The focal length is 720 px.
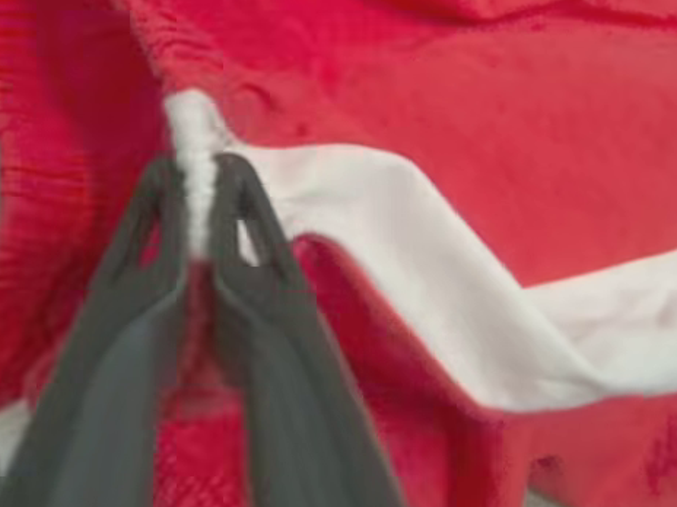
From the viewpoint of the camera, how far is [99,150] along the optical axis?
0.420 feet

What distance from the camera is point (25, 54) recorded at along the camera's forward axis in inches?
5.03

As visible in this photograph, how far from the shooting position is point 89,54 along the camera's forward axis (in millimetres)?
128

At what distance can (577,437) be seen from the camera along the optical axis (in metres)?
0.181

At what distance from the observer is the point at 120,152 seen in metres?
0.127

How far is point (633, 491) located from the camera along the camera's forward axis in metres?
0.196
